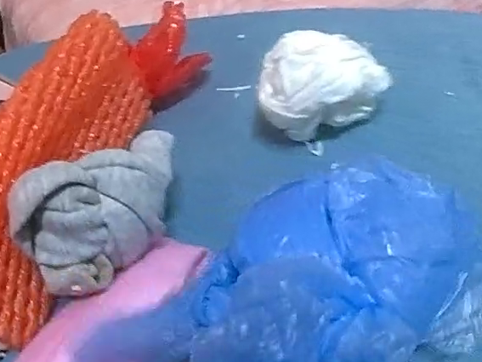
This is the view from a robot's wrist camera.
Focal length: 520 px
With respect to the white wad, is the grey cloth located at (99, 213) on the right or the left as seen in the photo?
left
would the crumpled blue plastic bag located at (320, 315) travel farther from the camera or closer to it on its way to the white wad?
farther
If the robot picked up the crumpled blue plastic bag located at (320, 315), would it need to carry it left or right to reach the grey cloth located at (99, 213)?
left
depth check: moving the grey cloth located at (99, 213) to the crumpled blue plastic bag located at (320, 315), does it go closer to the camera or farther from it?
closer
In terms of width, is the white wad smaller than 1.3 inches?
no
